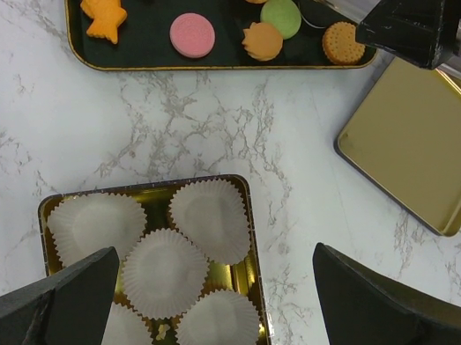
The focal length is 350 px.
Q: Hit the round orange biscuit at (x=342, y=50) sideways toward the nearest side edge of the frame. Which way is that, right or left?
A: Right
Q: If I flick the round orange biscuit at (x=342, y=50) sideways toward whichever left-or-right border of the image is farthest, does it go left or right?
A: Left
